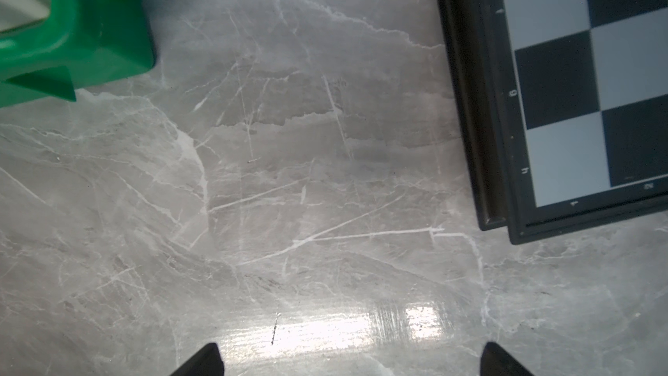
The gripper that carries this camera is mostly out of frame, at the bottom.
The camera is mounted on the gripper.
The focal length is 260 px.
What is the projected distance from the fingertips to the chequered board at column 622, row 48 along the approach direction?
Answer:
~8 cm
how to center the jaws on the chequered board? left or right, up or down, how much
Answer:
13 cm to the right and 10 cm up
